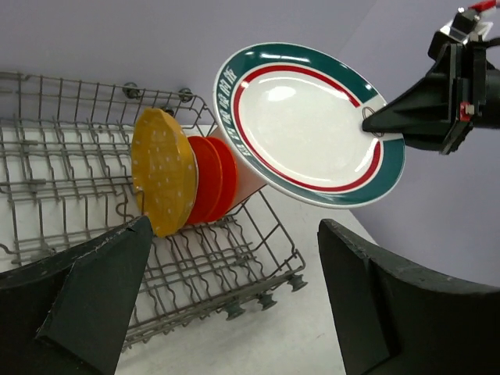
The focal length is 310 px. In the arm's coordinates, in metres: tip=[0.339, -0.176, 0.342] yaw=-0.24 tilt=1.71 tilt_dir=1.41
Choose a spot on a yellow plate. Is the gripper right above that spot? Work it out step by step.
Yellow plate: at (163, 173)
Where the gripper would land: below the image
Gap right in the image ~ -0.027 m
Gap up in the image ~ 0.263 m
Image right, in the arm's axes = (cos(yaw), sin(yaw)) = (cos(-0.24), sin(-0.24)) = (0.971, -0.238)
Image up, in the arm's axes = (-sin(yaw), cos(yaw)) = (0.238, 0.971)
Move = gap right * image right + gap up * image up = -0.027 * (0.971, -0.238) + 0.263 * (0.238, 0.971) = (0.036, 0.262) m
Goal = tip + move = (0.339, -0.176) + (0.036, 0.262) = (0.375, 0.086) m
Distance to move = sqrt(0.036**2 + 0.262**2) = 0.264 m
Lined up (within 0.02 m)? 0.264 >= 0.02, so no
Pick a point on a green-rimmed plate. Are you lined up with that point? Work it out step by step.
Green-rimmed plate: at (304, 130)
Where the gripper would land: below the image
Gap right in the image ~ 0.081 m
Gap up in the image ~ 0.175 m
Image right, in the arm's axes = (cos(yaw), sin(yaw)) = (cos(-0.24), sin(-0.24)) = (0.971, -0.238)
Image up, in the arm's axes = (-sin(yaw), cos(yaw)) = (0.238, 0.971)
Move = gap right * image right + gap up * image up = 0.081 * (0.971, -0.238) + 0.175 * (0.238, 0.971) = (0.120, 0.151) m
Goal = tip + move = (0.339, -0.176) + (0.120, 0.151) = (0.459, -0.025) m
Distance to move = sqrt(0.120**2 + 0.151**2) = 0.193 m
Lined up (within 0.02 m)? 0.193 >= 0.02, so no
